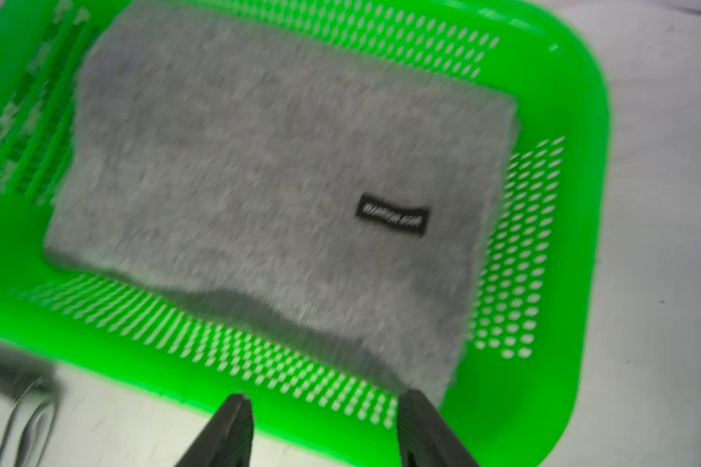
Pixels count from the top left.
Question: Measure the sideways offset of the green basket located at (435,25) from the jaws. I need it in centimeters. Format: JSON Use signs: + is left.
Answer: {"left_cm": -7.5}

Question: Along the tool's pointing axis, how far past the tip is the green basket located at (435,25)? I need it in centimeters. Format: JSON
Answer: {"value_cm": 18.7}

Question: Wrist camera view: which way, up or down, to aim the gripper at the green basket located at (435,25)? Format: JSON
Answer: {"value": "up"}

